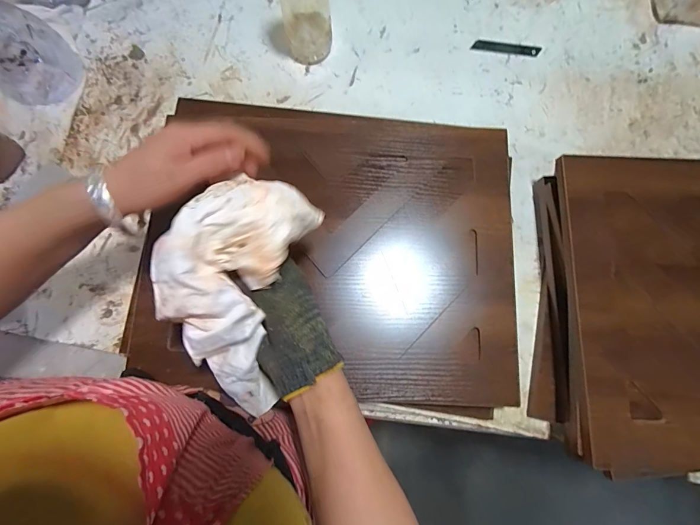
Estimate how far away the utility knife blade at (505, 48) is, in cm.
50.4
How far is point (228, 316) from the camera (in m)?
0.26
